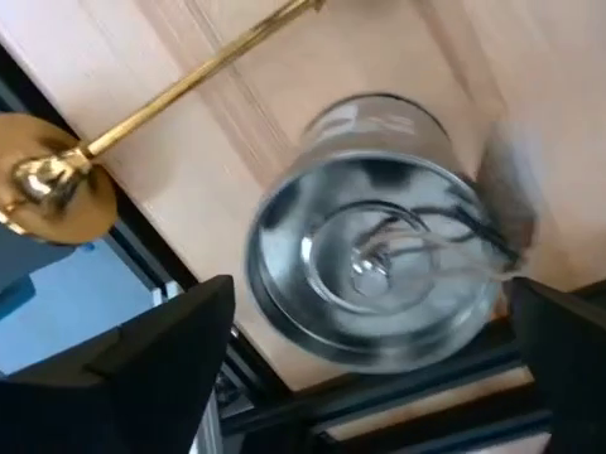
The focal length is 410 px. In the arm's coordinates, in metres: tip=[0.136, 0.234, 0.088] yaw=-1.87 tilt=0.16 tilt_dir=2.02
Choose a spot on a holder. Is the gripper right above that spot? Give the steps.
Holder: pixel (125, 126)
Spot straight below the gripper: (377, 288)
Gap right in the image ≈ -0.109 m
Gap up in the image ≈ 0.025 m
Image right, in the arm's axes = (cos(yaw), sin(yaw)) = (cos(-1.87), sin(-1.87)) = (-0.295, -0.956)
Image up, in the arm's axes = (-sin(yaw), cos(yaw)) = (0.956, -0.295)
Move = gap right × image right + gap up × image up = -0.109 × (-0.295, -0.956) + 0.025 × (0.956, -0.295) = (0.056, 0.097) m
Goal = tip + move = (0.136, 0.234) + (0.056, 0.097) = (0.192, 0.331) m
Length of the move = √(0.056² + 0.097²) = 0.112 m
Lined up (within 0.02 m)? 0.112 ≥ 0.02, so no
